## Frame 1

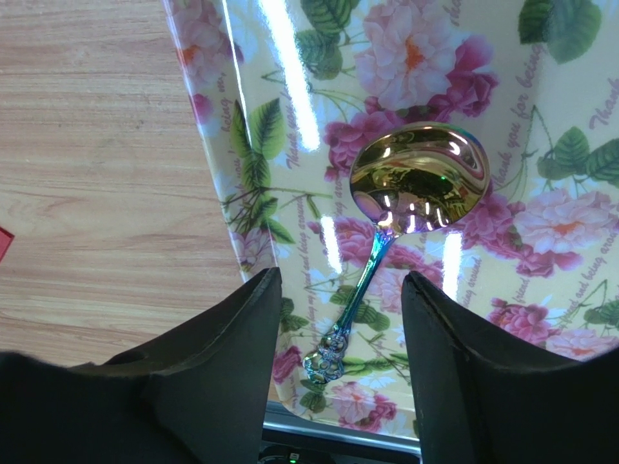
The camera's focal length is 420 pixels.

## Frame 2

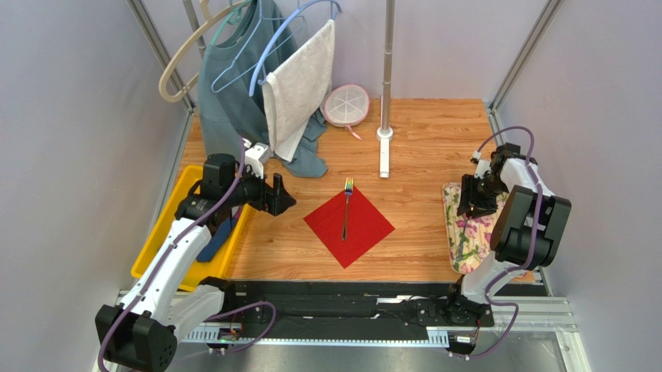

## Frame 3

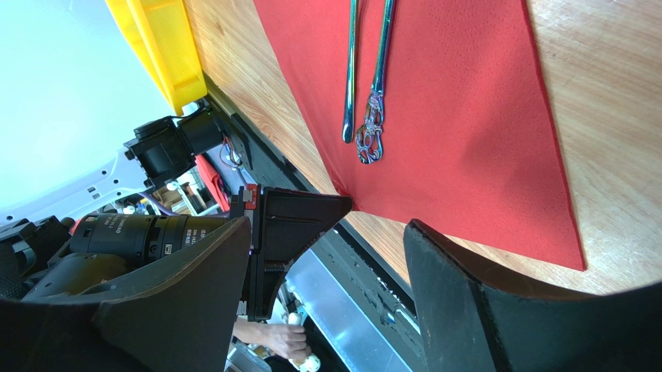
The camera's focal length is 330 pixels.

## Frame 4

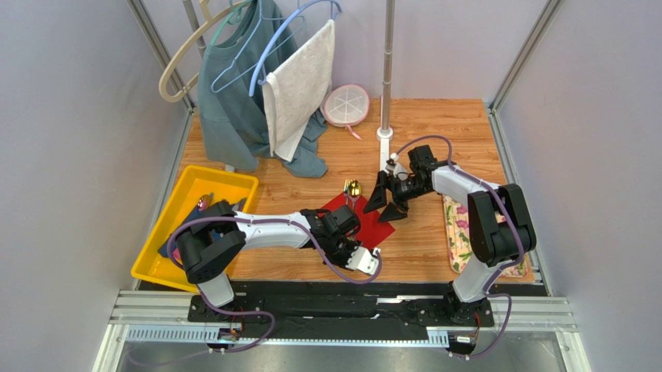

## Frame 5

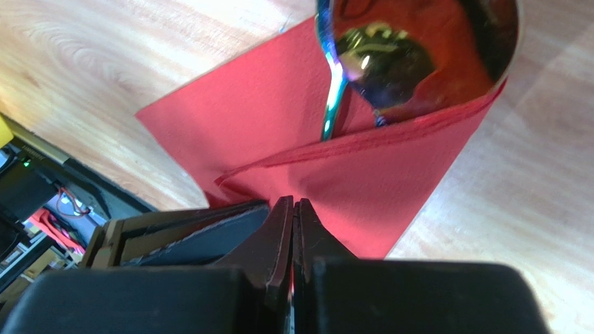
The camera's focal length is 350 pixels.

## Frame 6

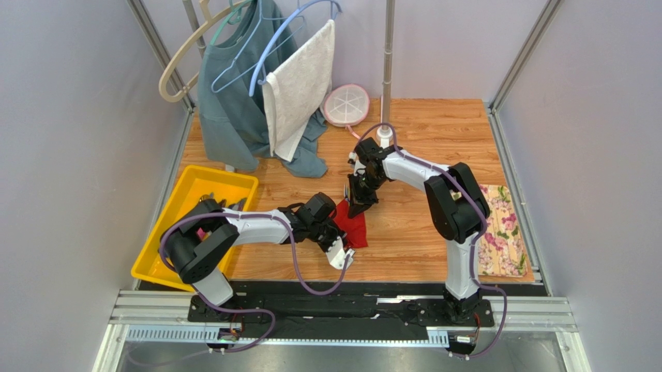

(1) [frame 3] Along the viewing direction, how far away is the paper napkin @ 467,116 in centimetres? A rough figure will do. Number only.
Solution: 15
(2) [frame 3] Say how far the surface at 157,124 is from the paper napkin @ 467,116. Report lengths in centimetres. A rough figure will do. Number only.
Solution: 48
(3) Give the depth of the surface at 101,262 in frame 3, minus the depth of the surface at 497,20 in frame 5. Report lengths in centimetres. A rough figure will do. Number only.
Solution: 12
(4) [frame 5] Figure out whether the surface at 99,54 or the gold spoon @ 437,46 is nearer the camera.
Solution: gold spoon @ 437,46
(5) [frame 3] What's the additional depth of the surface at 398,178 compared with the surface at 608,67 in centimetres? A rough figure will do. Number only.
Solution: 12
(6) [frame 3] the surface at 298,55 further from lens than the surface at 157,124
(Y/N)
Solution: N
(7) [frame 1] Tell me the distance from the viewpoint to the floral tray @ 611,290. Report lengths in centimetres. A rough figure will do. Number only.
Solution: 16
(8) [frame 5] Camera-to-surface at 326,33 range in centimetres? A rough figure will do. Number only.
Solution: 10
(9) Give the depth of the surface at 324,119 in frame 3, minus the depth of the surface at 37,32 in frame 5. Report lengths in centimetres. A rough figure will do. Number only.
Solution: 7
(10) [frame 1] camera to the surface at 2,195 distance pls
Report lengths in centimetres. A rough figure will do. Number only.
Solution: 23
